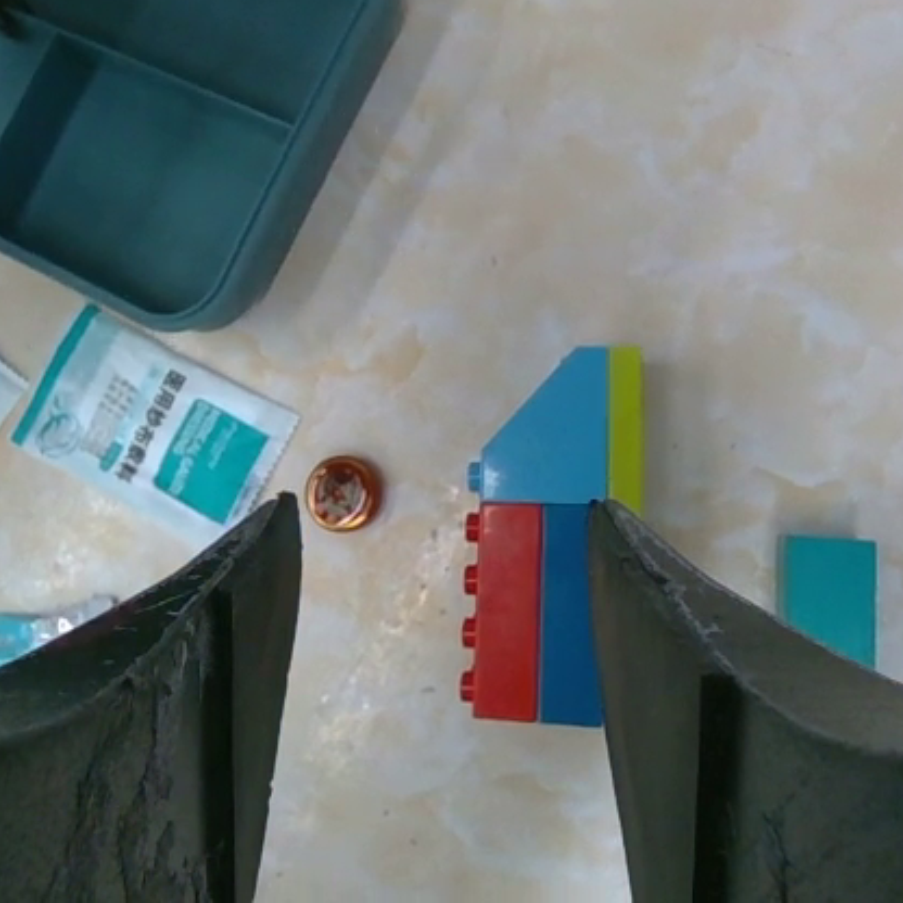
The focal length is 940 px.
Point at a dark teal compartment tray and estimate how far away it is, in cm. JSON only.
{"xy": [124, 137], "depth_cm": 35.9}
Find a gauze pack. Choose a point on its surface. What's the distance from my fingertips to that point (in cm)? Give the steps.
Where the fingertips would meet: pixel (442, 518), depth ≈ 14.9 cm
Gauze pack: pixel (157, 430), depth ≈ 34.1 cm
Ahead = object depth - fingertip depth = 34.1 - 14.9 = 19.2 cm
Right of the fingertips ≈ -10.9 cm
Down from the fingertips ≈ -0.5 cm
Distance = √(ahead² + right² + down²) = √(19.2² + (-10.9)² + (-0.5)²) = 22.1 cm
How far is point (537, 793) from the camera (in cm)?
30.0
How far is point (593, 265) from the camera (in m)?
0.320
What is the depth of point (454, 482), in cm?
31.9
